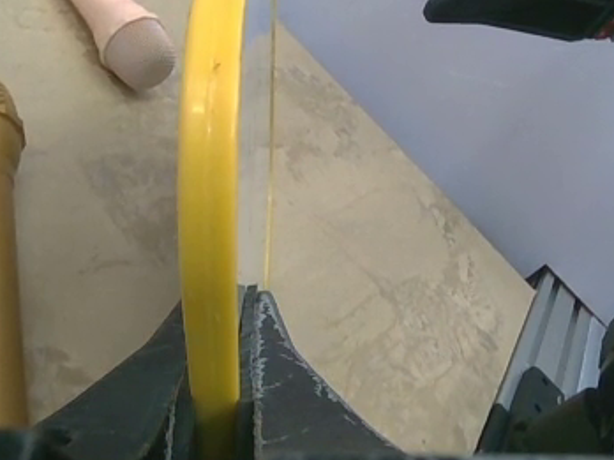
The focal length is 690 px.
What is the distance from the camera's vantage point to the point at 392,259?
562 millimetres

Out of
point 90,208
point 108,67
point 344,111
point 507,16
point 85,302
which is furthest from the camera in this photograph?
point 344,111

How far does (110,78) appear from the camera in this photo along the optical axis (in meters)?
0.468

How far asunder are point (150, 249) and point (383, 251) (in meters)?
0.227

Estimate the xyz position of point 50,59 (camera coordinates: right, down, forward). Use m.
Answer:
(-0.170, -0.113, 0.439)

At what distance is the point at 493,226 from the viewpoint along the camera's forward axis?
74.3cm

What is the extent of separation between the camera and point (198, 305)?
86 mm

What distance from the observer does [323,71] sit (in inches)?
28.51

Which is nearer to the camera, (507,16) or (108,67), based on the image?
(507,16)

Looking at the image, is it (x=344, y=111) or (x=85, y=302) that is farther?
(x=344, y=111)

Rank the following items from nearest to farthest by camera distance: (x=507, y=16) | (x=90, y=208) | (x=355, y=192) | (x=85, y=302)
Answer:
1. (x=507, y=16)
2. (x=85, y=302)
3. (x=90, y=208)
4. (x=355, y=192)

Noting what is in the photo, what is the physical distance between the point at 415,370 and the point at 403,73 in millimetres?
366

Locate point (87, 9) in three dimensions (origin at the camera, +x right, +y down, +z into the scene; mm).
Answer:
(-155, -155, 467)

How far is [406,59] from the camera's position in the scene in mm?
728

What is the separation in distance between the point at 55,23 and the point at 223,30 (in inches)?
17.05

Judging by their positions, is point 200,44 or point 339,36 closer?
point 200,44

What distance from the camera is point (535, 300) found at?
68.4cm

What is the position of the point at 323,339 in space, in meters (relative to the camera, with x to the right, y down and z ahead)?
(0.010, 0.069, 0.441)

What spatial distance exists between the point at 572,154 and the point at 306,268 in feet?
1.156

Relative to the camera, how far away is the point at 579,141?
68.3 cm

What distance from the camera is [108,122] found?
0.437 metres

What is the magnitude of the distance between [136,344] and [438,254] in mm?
344

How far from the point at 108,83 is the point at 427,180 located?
14.44 inches
